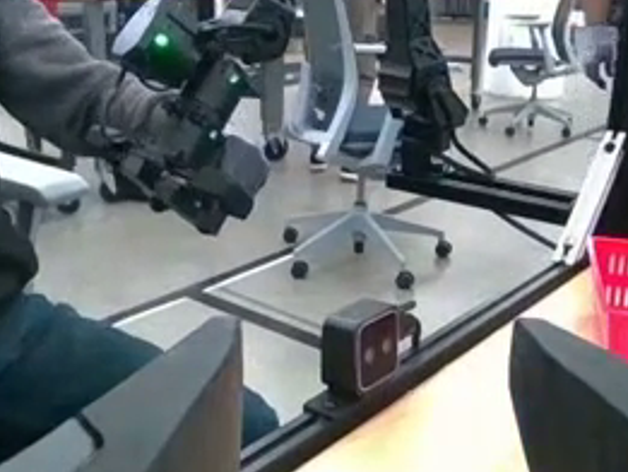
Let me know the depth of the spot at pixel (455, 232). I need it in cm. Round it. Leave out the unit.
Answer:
341
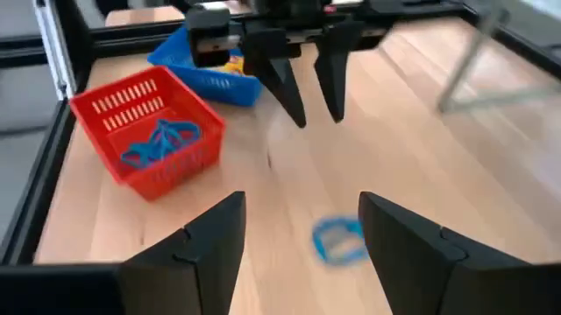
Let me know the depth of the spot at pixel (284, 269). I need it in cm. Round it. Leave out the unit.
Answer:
25
